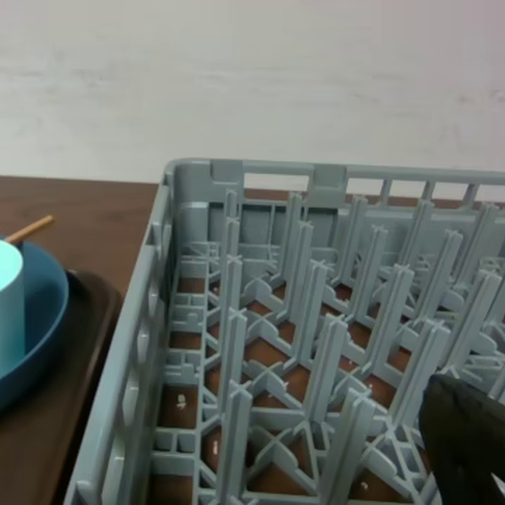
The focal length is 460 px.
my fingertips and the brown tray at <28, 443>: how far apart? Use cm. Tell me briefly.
21.8 cm away.

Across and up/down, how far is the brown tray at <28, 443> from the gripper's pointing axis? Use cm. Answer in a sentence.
The gripper should go 9.7 cm to the left and 14.8 cm down.

